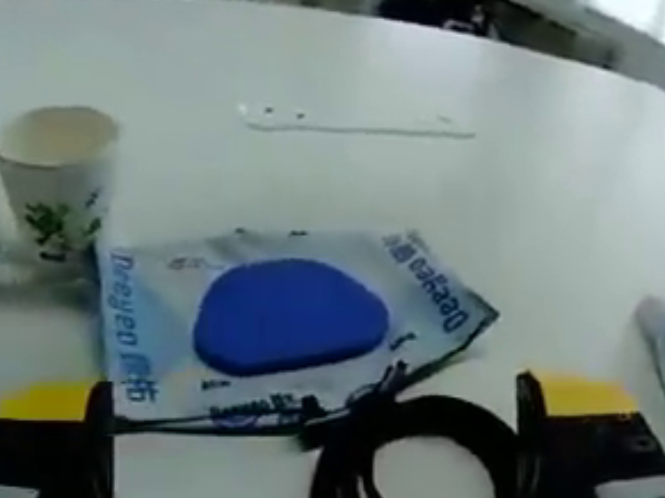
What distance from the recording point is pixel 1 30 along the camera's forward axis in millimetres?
537

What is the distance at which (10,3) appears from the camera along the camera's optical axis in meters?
0.645

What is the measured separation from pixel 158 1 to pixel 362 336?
2.666ft

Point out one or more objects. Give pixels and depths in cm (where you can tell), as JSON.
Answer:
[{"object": "coiled black cable", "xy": [421, 492]}, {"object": "white table", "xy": [483, 186], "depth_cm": 47.0}, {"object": "paper cup", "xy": [55, 186], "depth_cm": 20.8}]

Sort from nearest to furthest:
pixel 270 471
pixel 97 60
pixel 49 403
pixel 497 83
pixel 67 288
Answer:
1. pixel 49 403
2. pixel 270 471
3. pixel 67 288
4. pixel 97 60
5. pixel 497 83

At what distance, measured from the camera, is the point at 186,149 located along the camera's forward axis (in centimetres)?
39.6

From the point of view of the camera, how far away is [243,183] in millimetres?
376

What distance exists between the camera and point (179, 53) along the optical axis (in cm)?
58.3

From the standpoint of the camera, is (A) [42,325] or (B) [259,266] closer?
(A) [42,325]

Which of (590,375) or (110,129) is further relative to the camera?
(590,375)

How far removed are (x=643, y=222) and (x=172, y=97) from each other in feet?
1.856

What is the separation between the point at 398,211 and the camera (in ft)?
1.302

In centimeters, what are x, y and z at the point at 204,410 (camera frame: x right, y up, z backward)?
(-5.7, -7.6, -21.1)

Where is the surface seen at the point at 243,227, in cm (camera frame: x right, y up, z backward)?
(-6.2, 1.5, -33.4)

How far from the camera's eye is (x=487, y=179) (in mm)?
487

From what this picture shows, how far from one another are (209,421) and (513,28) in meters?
2.891

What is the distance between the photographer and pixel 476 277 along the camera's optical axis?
35.0cm

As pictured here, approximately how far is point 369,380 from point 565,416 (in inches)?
6.20
